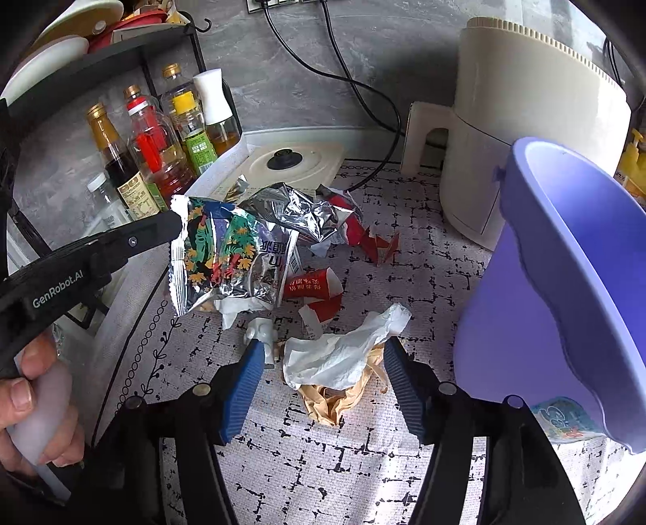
Which is further into the scene, the surface at (238, 411) or the surface at (488, 318)? Answer: The surface at (488, 318).
What distance is the torn red paper cup at pixel (315, 287) from the camera at? Answer: 8.6 in.
Locate a crumpled white tissue and estimate the distance from the camera (inches). Answer: (343, 355), 5.7 in
